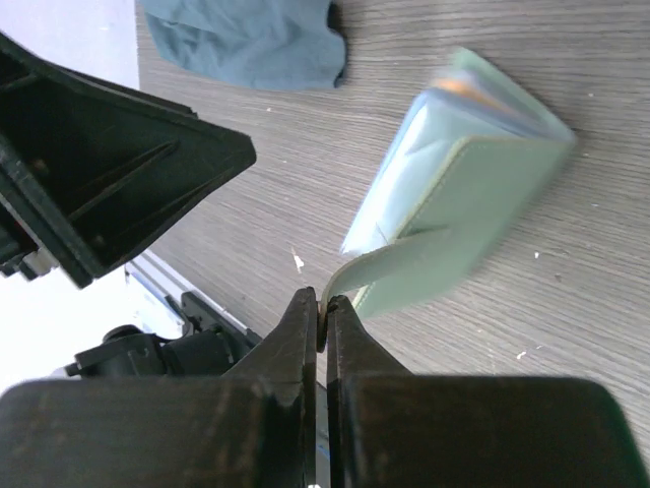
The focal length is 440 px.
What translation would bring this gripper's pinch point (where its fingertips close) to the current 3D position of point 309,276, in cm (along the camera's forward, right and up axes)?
(21.5, -1.3, -0.7)

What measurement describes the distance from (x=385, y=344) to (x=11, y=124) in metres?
0.252

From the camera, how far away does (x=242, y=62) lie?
35.1cm

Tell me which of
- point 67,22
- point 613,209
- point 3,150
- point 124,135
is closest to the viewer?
point 3,150

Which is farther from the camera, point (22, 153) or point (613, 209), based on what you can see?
point (613, 209)

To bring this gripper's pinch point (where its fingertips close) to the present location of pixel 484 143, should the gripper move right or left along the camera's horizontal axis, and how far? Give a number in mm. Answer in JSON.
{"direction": "right", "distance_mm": 60}

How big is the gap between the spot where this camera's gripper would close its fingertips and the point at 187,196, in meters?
0.071

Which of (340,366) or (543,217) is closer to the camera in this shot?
(340,366)

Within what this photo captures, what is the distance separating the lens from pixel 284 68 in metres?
0.332

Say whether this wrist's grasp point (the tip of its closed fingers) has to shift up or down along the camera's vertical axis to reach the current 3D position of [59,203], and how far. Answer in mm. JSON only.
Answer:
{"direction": "up", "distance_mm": 33}

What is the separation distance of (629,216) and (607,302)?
0.136 feet

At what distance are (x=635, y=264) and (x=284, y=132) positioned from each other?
25.6 centimetres

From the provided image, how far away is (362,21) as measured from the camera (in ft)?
0.908

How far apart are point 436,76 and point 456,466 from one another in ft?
0.813

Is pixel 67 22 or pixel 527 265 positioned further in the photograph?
pixel 67 22

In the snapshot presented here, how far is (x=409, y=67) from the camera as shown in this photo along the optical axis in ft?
0.845

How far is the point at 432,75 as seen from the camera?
0.248m

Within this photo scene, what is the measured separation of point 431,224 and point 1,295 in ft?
2.104

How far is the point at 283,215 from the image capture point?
374 mm

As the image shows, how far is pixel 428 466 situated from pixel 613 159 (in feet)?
0.675

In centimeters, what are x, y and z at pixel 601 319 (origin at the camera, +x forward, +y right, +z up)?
(20.4, 13.1, -3.6)

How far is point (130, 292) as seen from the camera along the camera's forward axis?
71.8 cm

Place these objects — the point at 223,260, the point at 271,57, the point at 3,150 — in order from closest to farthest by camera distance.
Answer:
1. the point at 3,150
2. the point at 271,57
3. the point at 223,260

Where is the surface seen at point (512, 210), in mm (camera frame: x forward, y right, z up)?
(217, 93, 16)

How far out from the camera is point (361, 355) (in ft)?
0.294

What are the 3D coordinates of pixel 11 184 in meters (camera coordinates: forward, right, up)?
(0.126, -0.089, 0.017)

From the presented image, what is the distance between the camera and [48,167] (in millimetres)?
141
